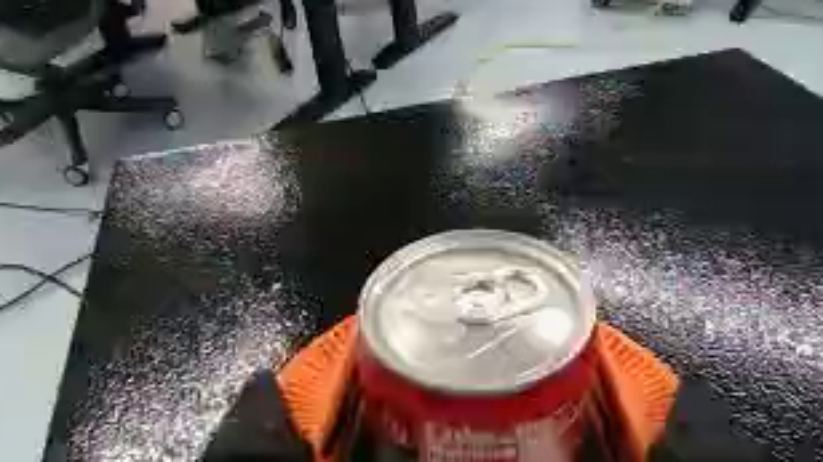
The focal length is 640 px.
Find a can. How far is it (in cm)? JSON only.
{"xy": [471, 316], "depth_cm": 15.2}
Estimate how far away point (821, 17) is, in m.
2.78
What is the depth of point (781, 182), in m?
0.36
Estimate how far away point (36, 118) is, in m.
1.93
